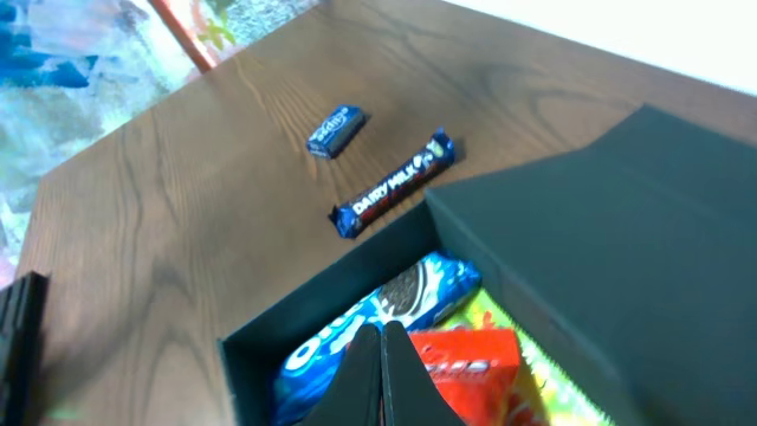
the blue Cadbury Dairy Milk bar located at <327, 142> overall length: 81mm
the red packet camera depth: 231mm
the blue Cadbury Dairy Milk bar located at <327, 142> range from camera: 464mm
real distance the red packet located at <468, 356> to the blue Cadbury Dairy Milk bar located at <327, 142>: 311mm
